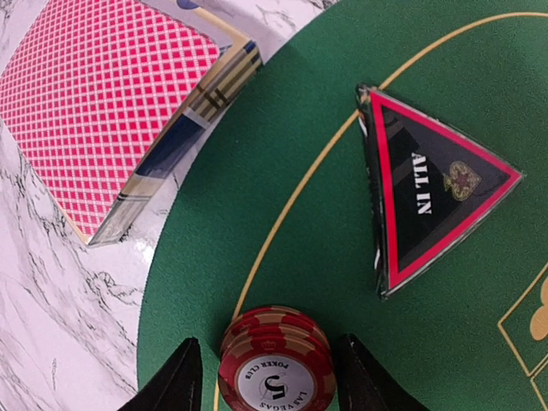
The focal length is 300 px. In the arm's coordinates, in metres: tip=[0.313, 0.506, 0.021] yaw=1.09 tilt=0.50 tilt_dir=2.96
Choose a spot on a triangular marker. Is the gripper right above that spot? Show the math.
Triangular marker: at (437, 181)
Spot straight below the gripper: (270, 352)
Error right in the image ≈ 0.053 m
Error up in the image ≈ 0.058 m
Image right, in the arm's axes = (cos(yaw), sin(yaw)) = (cos(1.09), sin(1.09)) = (0.462, 0.887)
Image up, in the arm's axes = (-sin(yaw), cos(yaw)) = (-0.887, 0.462)
Move = error right · image right + error up · image up = 0.053 · (0.462, 0.887) + 0.058 · (-0.887, 0.462) = (-0.027, 0.074) m
Target = tip + move = (0.313, 0.506) + (-0.027, 0.074) = (0.286, 0.580) m
Distance to move = √((-0.027)² + 0.074²) = 0.079 m
Lined up (within 0.02 m)? 0.079 ≥ 0.02, so no
